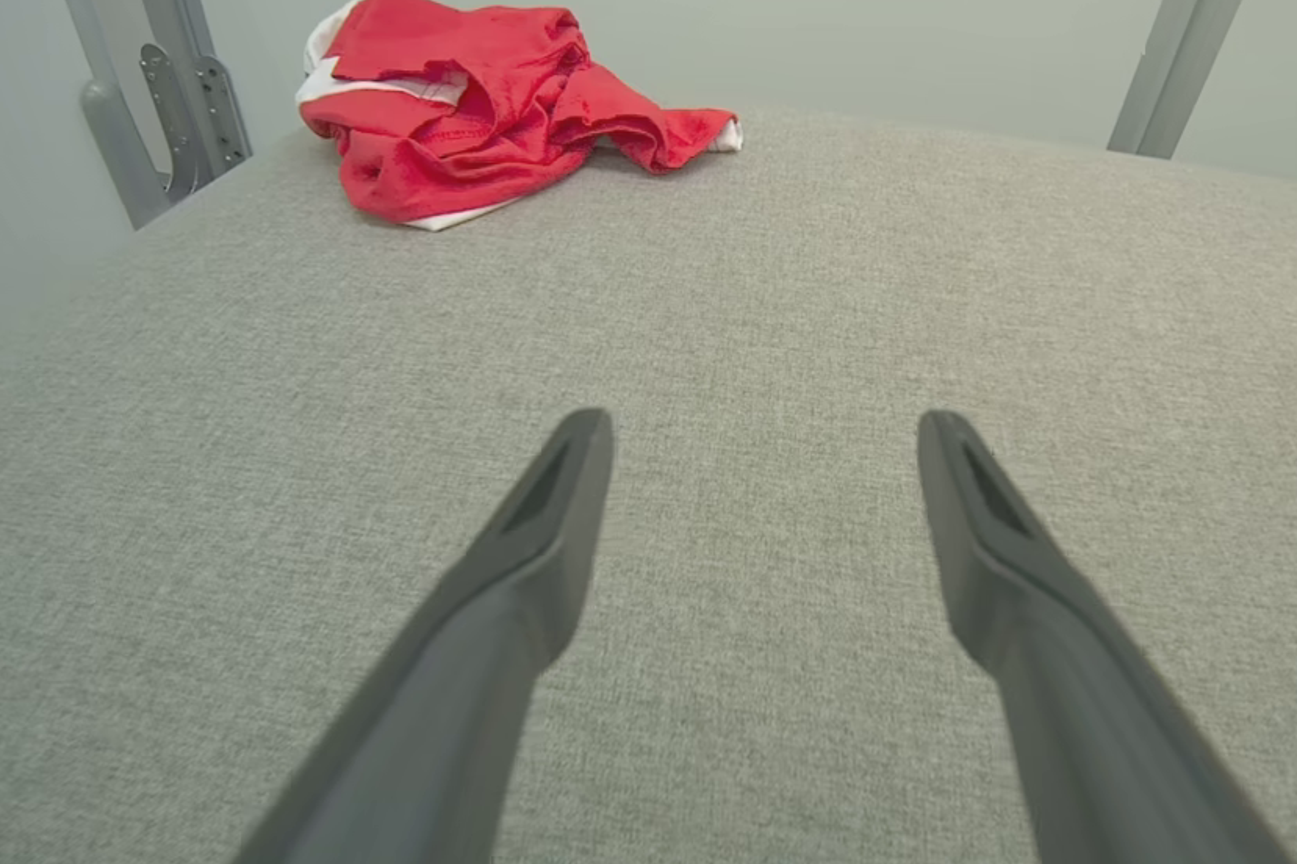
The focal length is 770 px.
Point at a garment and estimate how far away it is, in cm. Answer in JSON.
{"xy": [467, 102], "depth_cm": 33.6}
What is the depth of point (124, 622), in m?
0.173
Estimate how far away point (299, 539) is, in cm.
19.1
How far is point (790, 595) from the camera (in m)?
0.191
